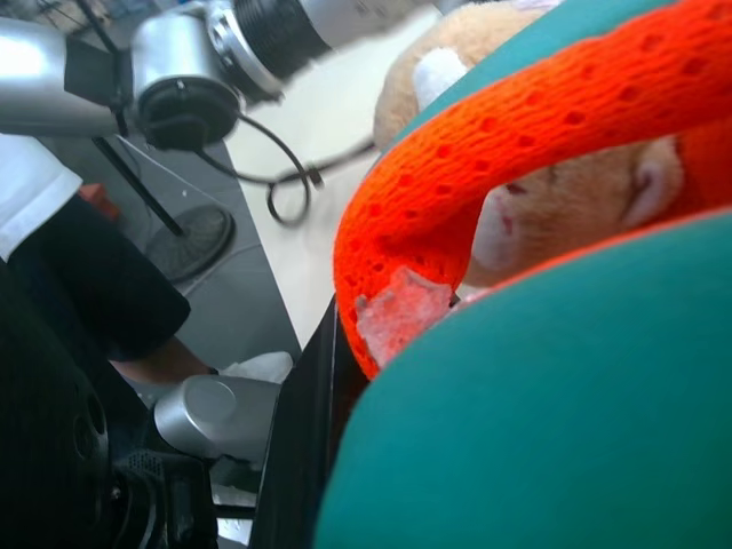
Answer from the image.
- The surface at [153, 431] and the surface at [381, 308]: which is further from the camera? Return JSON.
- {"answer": "surface at [153, 431]"}
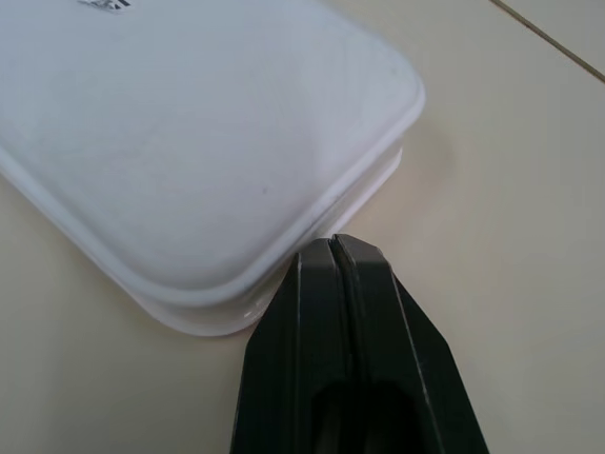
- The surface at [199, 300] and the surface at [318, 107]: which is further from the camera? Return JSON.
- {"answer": "surface at [318, 107]"}
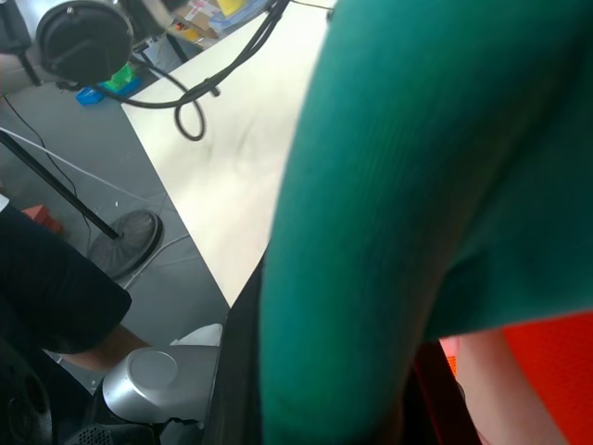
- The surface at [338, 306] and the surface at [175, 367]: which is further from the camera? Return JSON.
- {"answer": "surface at [175, 367]"}
